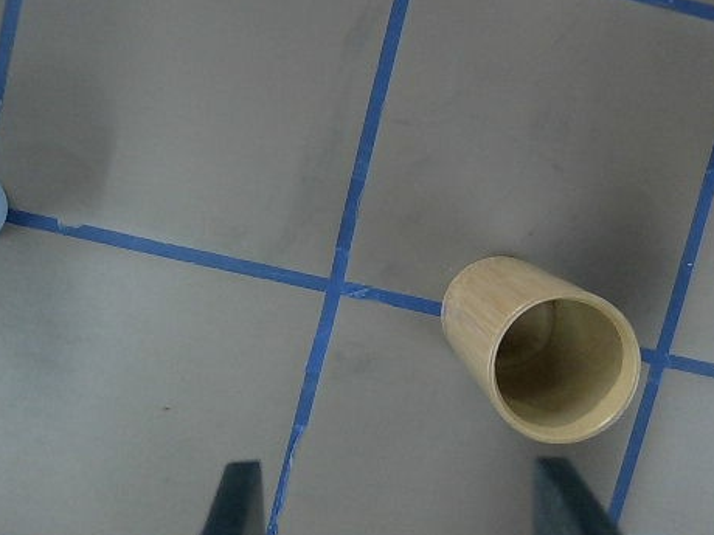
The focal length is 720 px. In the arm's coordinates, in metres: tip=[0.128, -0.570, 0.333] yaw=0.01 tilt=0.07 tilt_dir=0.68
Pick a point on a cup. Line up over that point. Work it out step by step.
Cup: pixel (548, 351)
Spot straight below the gripper: (338, 294)
Error right in the picture ≈ 0.138 m
Error up in the picture ≈ -0.039 m
Picture right, in the arm's axes = (cos(yaw), sin(yaw)) = (cos(0.01), sin(0.01)) = (1.000, 0.010)
Picture up, in the arm's axes = (-sin(yaw), cos(yaw)) = (-0.010, 1.000)
Move = error right × picture right + error up × picture up = 0.138 × (1.000, 0.010) + (-0.039) × (-0.010, 1.000) = (0.138, -0.038) m
New position = tip + move = (0.128, -0.570) + (0.138, -0.038) = (0.266, -0.608) m
Length of the move = √(0.138² + (-0.038)²) = 0.143 m
Lined up before moving (within 0.02 m)? 0.143 ≥ 0.02, so no
